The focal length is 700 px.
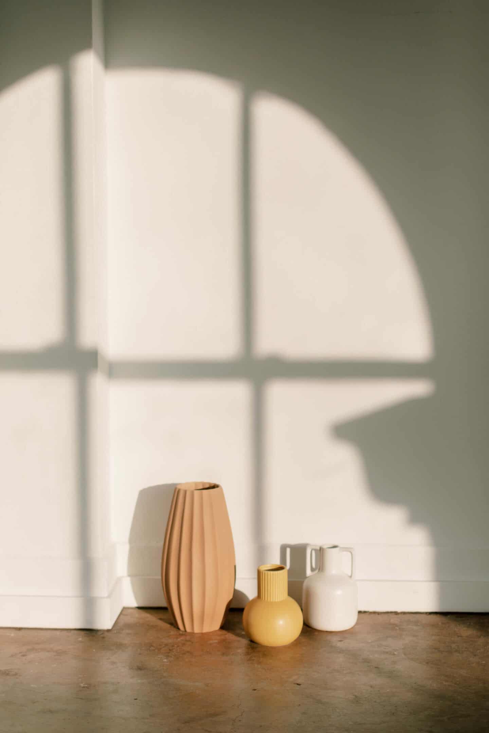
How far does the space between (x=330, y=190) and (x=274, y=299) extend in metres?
0.43

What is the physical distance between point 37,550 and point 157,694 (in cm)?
74

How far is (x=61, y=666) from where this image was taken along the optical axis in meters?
2.04

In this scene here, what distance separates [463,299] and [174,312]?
39.8 inches

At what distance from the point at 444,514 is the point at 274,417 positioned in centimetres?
68

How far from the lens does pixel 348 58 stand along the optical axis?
2.42 metres

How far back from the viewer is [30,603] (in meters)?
2.34

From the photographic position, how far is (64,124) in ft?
7.60

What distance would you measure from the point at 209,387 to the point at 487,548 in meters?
1.12

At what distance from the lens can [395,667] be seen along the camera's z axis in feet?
6.55

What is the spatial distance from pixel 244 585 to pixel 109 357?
94 centimetres

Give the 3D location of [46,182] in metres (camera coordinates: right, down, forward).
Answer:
(-0.66, -0.61, 2.33)

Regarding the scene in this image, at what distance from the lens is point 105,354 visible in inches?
96.2

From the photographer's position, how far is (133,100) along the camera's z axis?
247 cm

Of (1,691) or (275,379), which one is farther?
(275,379)

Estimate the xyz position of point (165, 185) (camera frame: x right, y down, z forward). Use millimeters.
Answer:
(-281, -640, 2477)

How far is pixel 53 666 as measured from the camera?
2035mm

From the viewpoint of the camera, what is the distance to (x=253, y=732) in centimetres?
166

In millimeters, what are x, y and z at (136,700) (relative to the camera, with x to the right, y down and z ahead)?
(-281, 873, 1825)
